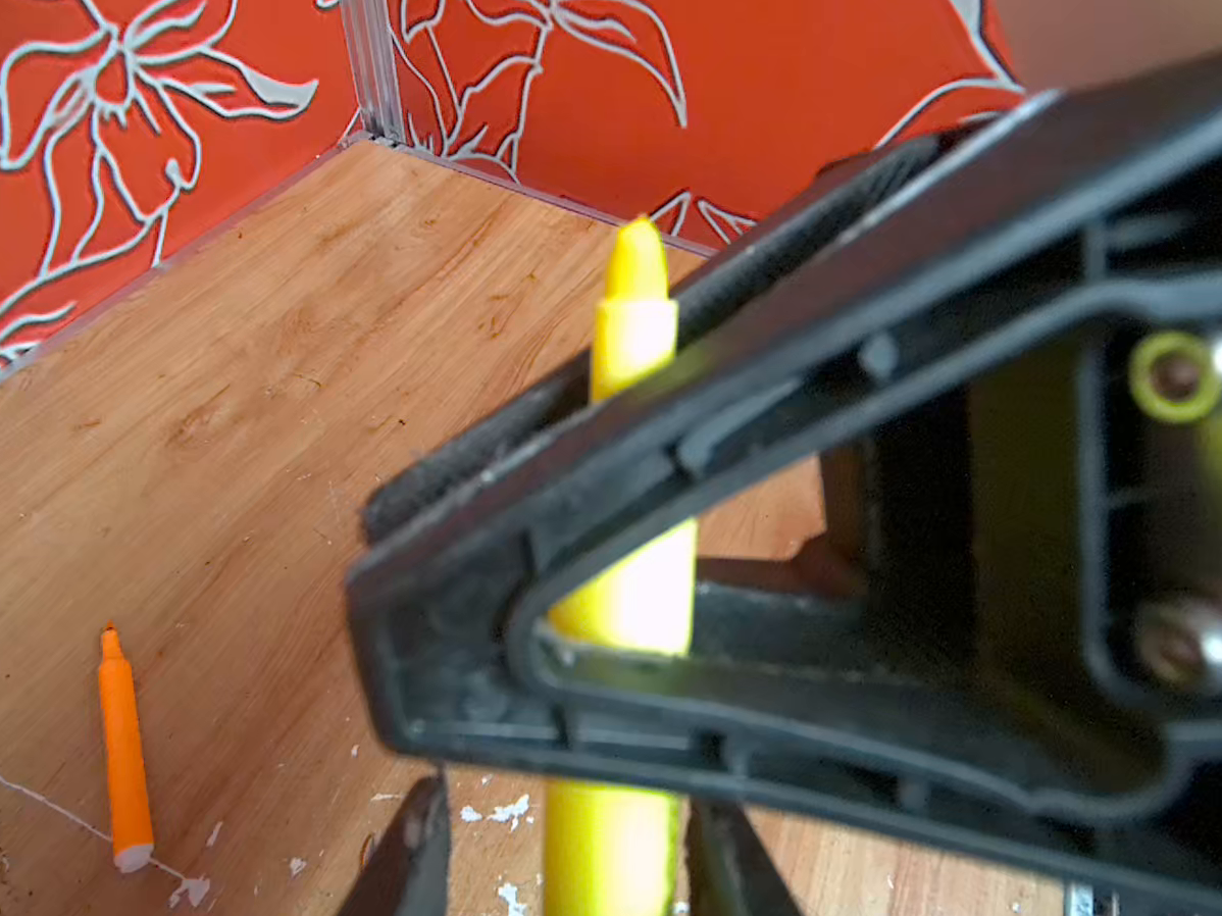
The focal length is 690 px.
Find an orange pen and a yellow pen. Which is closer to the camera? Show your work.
Orange pen: pixel (114, 671), depth ~ 35.7 cm
Yellow pen: pixel (611, 828), depth ~ 7.8 cm
Comparison: 7.8 < 35.7
Closer to the camera: yellow pen
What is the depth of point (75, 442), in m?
0.47
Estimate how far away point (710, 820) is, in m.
0.08
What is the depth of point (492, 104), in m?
0.73
